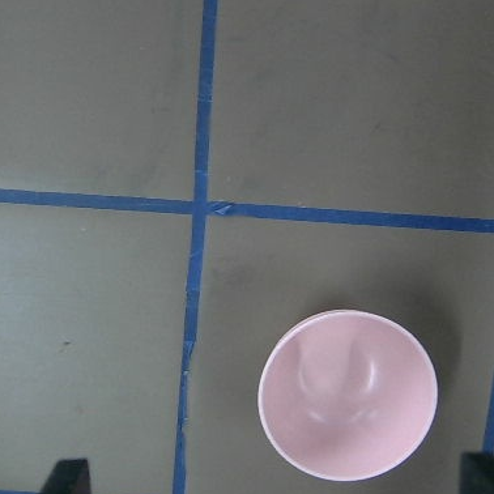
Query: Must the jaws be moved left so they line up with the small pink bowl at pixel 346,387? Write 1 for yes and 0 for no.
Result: 0
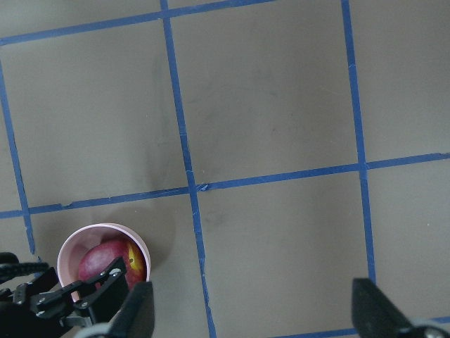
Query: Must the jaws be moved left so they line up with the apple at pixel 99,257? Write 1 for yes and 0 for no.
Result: 1
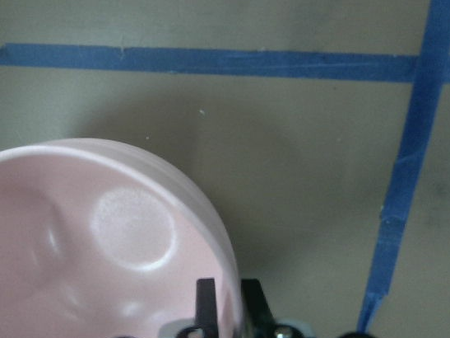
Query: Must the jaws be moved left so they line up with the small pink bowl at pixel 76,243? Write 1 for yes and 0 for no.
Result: 1
